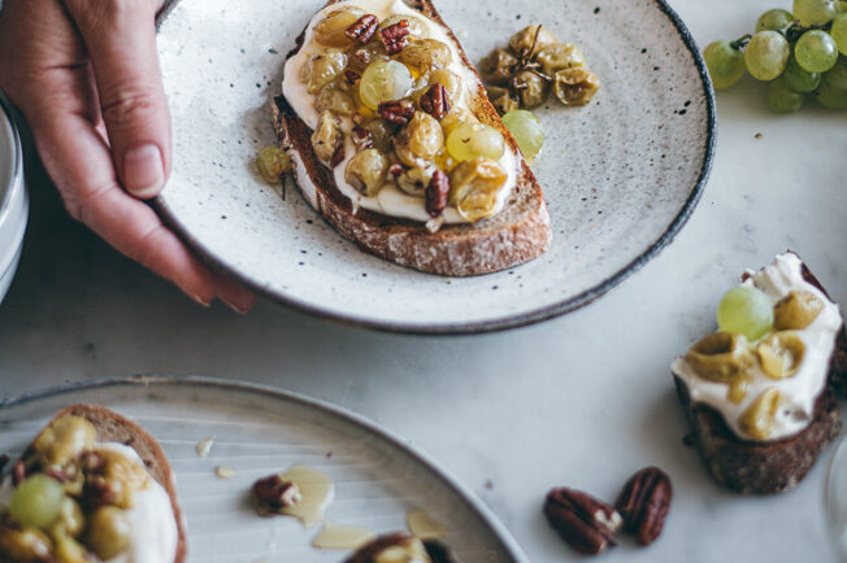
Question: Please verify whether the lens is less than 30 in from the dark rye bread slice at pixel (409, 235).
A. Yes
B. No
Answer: A.

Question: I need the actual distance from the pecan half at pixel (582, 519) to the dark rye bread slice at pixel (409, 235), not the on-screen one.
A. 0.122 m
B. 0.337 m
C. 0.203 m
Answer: A.

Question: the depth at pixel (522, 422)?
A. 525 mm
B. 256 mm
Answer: A.

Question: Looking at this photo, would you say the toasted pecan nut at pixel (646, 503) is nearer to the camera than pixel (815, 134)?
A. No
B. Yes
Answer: B.

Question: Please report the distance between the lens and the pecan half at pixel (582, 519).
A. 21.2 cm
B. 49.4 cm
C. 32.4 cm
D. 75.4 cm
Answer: B.

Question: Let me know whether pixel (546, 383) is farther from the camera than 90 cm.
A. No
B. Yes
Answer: A.

